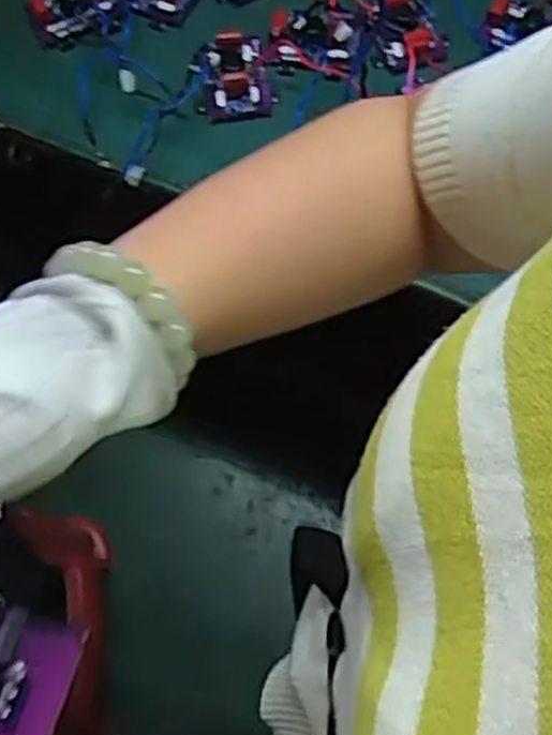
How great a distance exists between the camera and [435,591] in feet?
0.832

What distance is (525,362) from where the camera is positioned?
9.56 inches

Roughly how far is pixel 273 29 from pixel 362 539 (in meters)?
0.658

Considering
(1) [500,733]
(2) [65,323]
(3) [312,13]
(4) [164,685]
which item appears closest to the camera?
(1) [500,733]

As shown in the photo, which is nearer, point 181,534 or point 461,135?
point 461,135

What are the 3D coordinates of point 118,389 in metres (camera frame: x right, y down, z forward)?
(-0.048, 0.006, 0.262)

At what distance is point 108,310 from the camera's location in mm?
264

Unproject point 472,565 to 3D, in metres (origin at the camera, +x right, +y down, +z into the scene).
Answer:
(0.057, 0.056, 0.245)

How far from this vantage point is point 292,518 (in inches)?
53.49

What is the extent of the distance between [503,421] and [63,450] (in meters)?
0.128

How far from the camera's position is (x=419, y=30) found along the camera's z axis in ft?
2.669

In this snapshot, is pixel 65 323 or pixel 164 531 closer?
pixel 65 323

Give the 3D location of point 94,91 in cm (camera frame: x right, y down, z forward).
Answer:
(-18.6, -28.2, 83.3)

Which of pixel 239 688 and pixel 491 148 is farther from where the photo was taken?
pixel 239 688

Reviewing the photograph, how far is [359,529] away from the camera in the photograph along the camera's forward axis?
0.290 metres

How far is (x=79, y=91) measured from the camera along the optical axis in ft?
2.740

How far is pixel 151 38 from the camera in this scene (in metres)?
0.843

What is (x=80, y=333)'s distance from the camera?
26.2 cm

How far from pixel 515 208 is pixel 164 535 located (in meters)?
1.103

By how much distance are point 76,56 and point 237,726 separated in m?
0.950

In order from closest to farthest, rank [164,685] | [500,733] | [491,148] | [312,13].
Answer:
[500,733] < [491,148] < [312,13] < [164,685]

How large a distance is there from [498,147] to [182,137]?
1.776 feet

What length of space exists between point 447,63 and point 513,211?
1.833 feet
